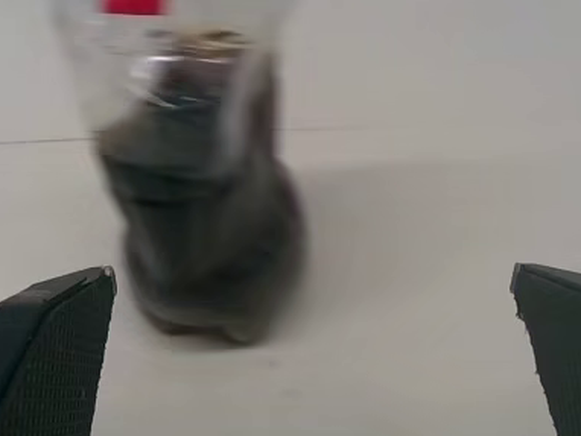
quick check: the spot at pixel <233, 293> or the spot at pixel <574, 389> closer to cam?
Going with the spot at pixel <574, 389>.

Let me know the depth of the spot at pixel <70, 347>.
The spot at pixel <70, 347> sits about 8.0 cm away.

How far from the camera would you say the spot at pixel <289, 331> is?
Roughly 18.0 cm from the viewpoint.

